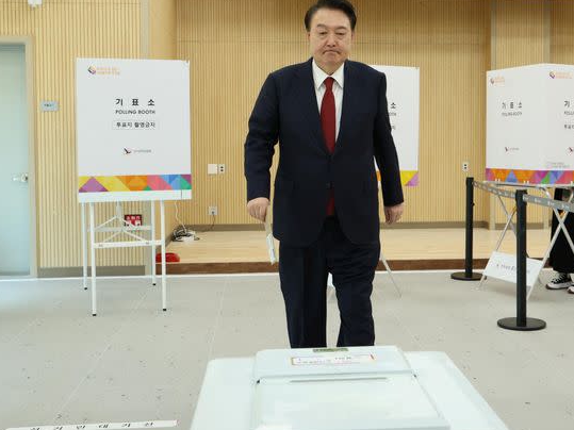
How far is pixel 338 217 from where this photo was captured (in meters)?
2.26

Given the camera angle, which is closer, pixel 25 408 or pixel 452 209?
pixel 25 408

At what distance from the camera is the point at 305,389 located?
1.11 m

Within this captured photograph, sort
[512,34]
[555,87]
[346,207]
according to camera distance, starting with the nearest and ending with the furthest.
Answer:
[346,207]
[555,87]
[512,34]

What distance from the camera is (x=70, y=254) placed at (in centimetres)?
597

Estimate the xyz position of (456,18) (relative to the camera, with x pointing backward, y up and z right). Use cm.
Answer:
(-834, 234, 202)

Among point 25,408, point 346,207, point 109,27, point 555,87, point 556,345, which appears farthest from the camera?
point 109,27

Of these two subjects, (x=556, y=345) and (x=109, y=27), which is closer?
(x=556, y=345)

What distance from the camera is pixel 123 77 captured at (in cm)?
446

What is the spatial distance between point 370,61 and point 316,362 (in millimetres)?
7547

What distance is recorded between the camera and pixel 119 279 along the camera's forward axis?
19.2 feet

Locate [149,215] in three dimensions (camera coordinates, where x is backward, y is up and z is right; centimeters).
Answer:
(-606, 0, -114)

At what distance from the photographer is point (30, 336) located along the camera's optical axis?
4.14 meters

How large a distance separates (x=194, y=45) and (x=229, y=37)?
1.36ft

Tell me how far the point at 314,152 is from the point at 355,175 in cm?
15

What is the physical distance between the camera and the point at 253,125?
2.34 metres

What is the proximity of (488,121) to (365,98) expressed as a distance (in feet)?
10.0

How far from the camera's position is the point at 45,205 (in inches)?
233

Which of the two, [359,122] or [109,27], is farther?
[109,27]

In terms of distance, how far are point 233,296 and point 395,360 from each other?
395 cm

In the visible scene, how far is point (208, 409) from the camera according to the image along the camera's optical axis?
1.07 m

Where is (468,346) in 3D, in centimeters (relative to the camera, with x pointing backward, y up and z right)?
(-374, -70, 96)

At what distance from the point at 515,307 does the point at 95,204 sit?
130 inches
